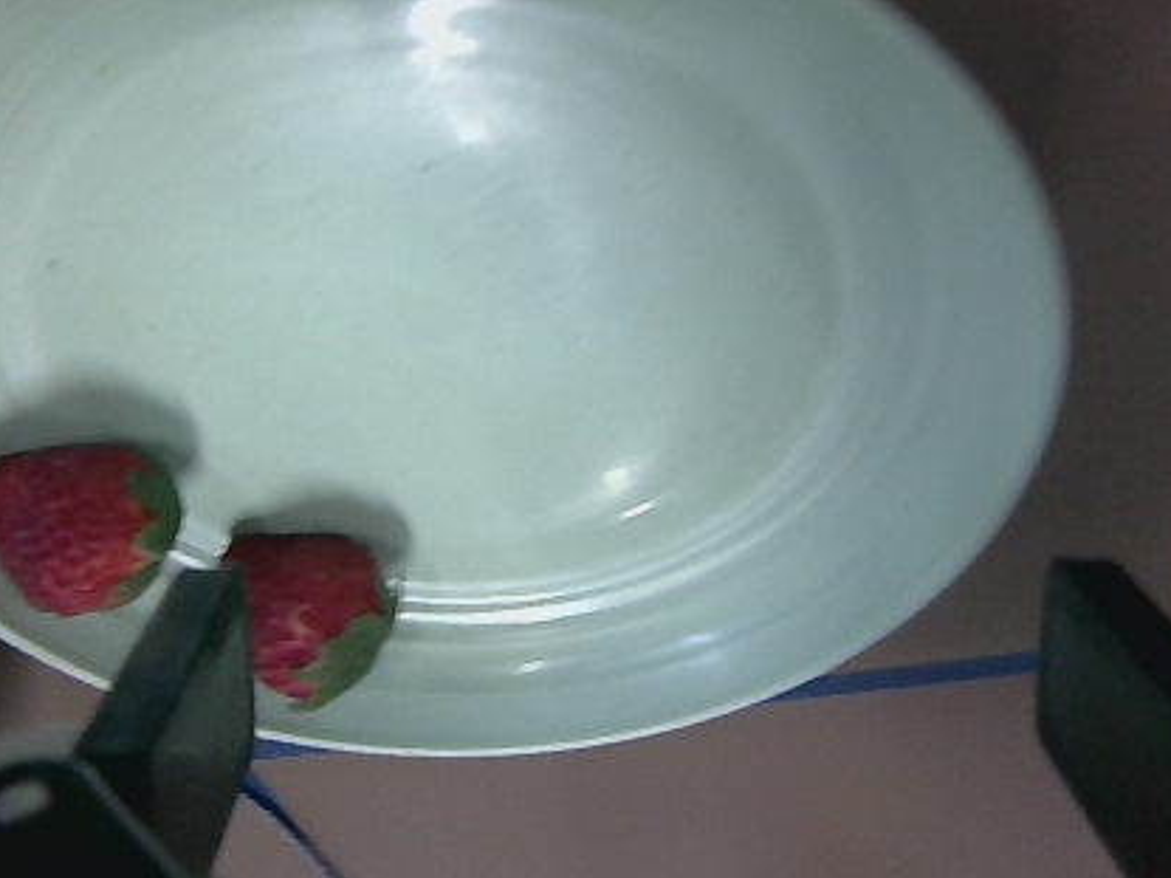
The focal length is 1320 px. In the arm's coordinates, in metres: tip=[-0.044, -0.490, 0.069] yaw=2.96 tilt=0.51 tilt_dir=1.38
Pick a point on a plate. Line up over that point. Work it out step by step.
Plate: pixel (514, 227)
Going straight down, the gripper lands at: (626, 244)
Gap right in the image ≈ -0.017 m
Gap up in the image ≈ 0.003 m
Image right, in the arm's axes = (cos(yaw), sin(yaw)) = (cos(2.96), sin(2.96)) = (-0.984, 0.181)
Image up, in the arm's axes = (-sin(yaw), cos(yaw)) = (-0.181, -0.984)
Move = gap right * image right + gap up * image up = -0.017 * (-0.984, 0.181) + 0.003 * (-0.181, -0.984) = (0.016, -0.006) m
New position = tip + move = (-0.044, -0.490) + (0.016, -0.006) = (-0.028, -0.496) m
Length of the move = sqrt(0.016^2 + (-0.006)^2) = 0.017 m
Lined up before moving (within 0.02 m)? 0.017 < 0.02, so yes
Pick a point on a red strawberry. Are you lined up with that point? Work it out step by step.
Red strawberry: pixel (77, 520)
Going straight down, the gripper lands at: (626, 244)
Gap right in the image ≈ -0.093 m
Gap up in the image ≈ -0.046 m
Image right, in the arm's axes = (cos(yaw), sin(yaw)) = (cos(2.96), sin(2.96)) = (-0.984, 0.181)
Image up, in the arm's axes = (-sin(yaw), cos(yaw)) = (-0.181, -0.984)
Move = gap right * image right + gap up * image up = -0.093 * (-0.984, 0.181) + (-0.046) * (-0.181, -0.984) = (0.100, 0.028) m
New position = tip + move = (-0.044, -0.490) + (0.100, 0.028) = (0.056, -0.462) m
Length of the move = sqrt(0.100^2 + 0.028^2) = 0.104 m
Lined up (within 0.02 m)? 0.104 >= 0.02, so no
